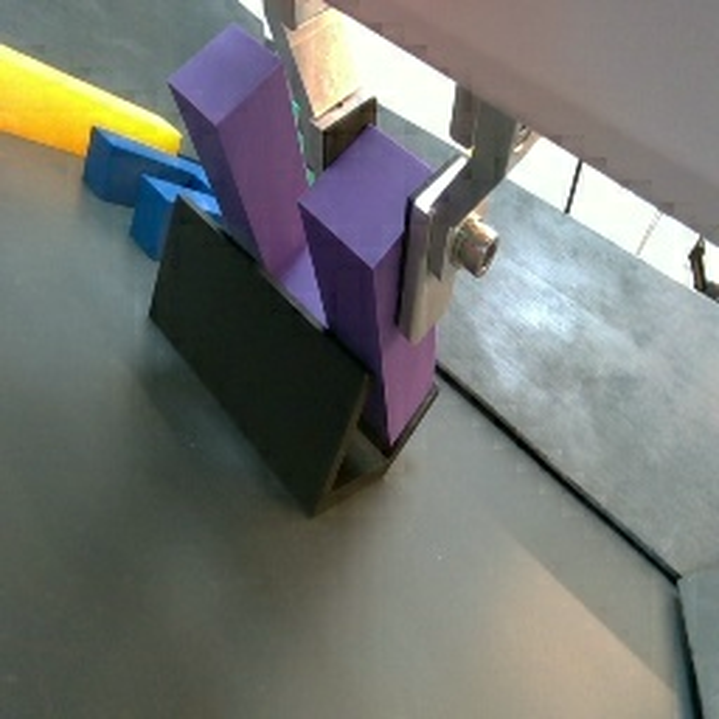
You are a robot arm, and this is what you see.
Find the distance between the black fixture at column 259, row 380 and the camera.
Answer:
179 millimetres
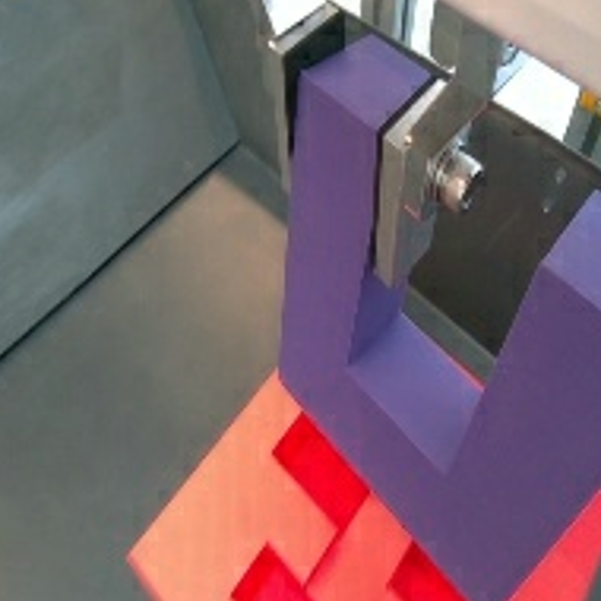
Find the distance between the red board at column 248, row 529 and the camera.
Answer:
320 millimetres
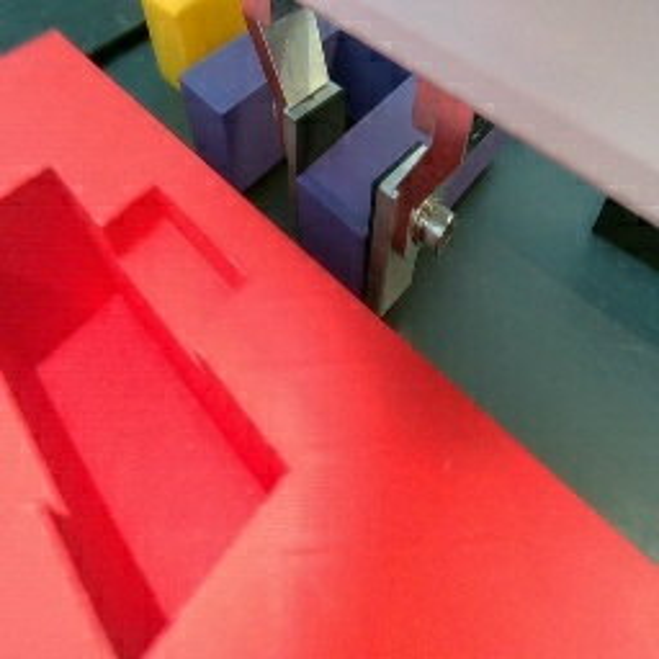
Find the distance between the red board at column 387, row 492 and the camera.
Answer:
68 millimetres
